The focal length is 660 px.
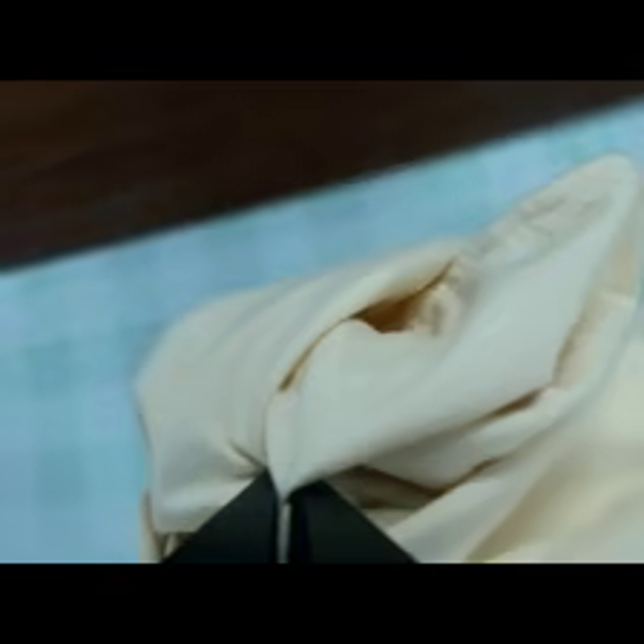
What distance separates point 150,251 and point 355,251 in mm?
151

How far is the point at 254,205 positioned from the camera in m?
0.470

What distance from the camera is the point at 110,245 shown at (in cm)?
49.2

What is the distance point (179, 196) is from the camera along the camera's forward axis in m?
0.487

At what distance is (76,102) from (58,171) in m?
0.059

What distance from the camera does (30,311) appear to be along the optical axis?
1.628ft

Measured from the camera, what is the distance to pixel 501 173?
16.80 inches

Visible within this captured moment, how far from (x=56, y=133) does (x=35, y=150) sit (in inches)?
0.84

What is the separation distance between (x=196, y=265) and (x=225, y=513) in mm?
332

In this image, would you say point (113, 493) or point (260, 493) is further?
point (113, 493)

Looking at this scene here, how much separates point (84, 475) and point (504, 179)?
0.347 meters

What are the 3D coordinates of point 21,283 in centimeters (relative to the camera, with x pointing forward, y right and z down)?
(50.4, -19.7, -5.7)

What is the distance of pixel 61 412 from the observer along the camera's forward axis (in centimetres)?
47.5

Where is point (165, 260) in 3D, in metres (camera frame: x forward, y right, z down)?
(0.478, -0.083, -0.071)

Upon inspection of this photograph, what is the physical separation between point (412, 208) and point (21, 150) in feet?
1.038

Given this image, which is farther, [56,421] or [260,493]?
[56,421]

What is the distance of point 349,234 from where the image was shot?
0.445 metres

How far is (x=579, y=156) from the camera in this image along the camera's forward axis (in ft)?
1.364

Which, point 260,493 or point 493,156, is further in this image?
point 493,156

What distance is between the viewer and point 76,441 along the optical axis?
0.470 meters

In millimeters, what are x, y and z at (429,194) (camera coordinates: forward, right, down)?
(437, 99, -109)
